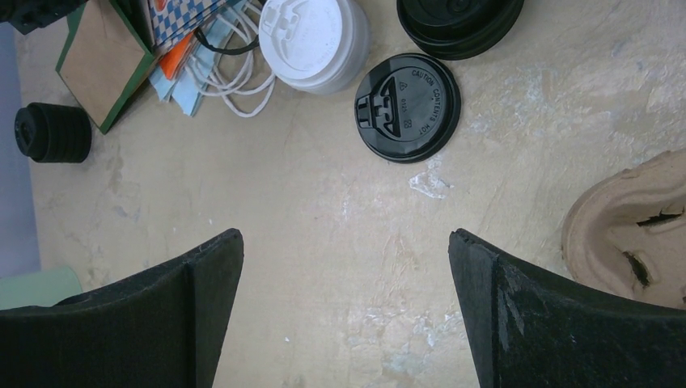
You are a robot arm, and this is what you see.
Prompt: If the robot pushed the white lid seen at [301, 23] sideways toward the black lid seen at [408, 103], would it push to the right or left, as seen by the camera?
Response: right

Prompt: Would it be false to say the black lid seen at [408, 103] is to the left of the white lid seen at [301, 23] from the camera's view?
Response: yes

